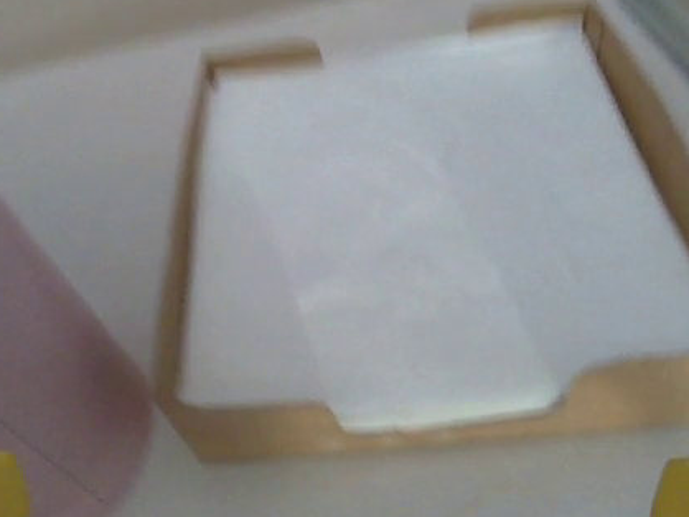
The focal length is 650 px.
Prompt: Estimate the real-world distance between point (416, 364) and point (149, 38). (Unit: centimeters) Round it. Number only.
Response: 38

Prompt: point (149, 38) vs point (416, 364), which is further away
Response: point (149, 38)

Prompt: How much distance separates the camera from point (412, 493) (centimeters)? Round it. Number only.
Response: 24

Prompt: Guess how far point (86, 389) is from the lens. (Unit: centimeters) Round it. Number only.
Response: 23

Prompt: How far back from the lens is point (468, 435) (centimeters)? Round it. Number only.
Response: 24

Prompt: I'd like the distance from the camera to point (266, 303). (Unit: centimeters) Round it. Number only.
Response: 25

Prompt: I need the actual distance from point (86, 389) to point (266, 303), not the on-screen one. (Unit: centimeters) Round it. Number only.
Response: 7

